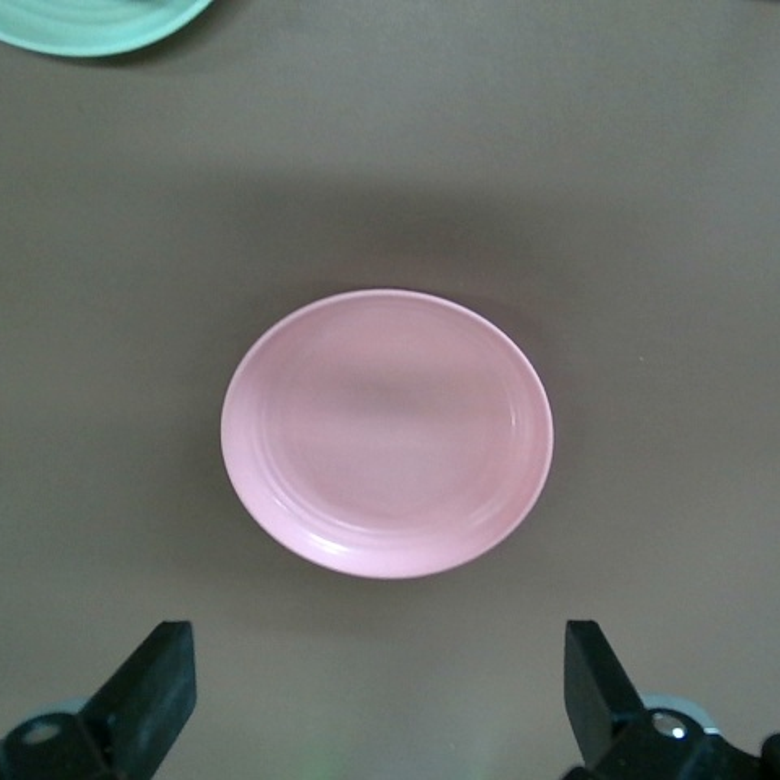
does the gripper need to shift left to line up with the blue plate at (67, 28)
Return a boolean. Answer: true
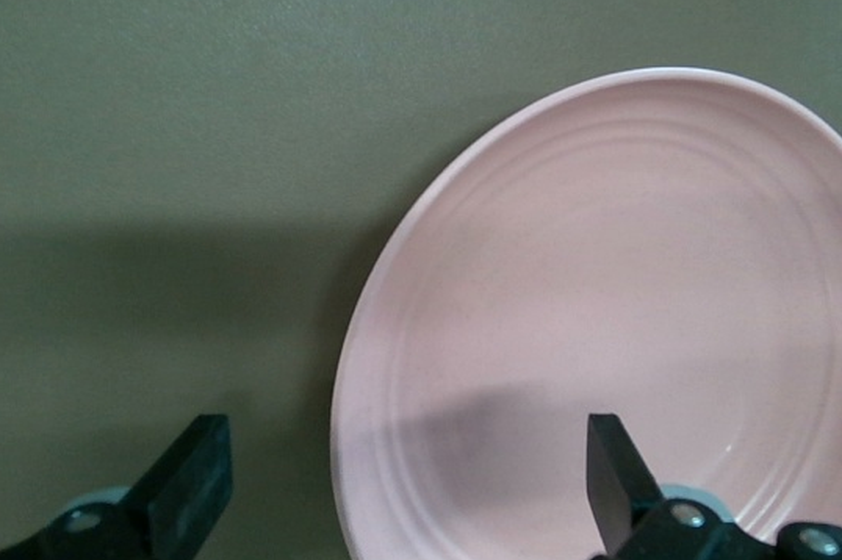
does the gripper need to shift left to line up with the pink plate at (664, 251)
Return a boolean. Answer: false
